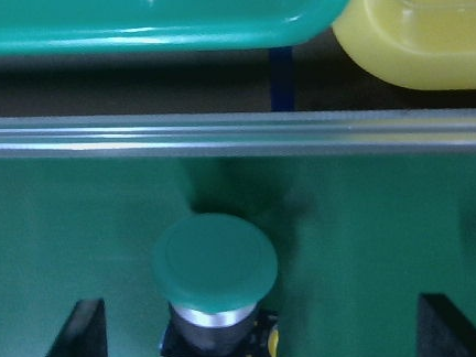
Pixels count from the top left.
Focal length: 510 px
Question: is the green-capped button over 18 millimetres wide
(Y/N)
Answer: Y

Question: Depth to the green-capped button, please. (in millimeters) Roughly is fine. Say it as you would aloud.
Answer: one hundred fifty-nine millimetres

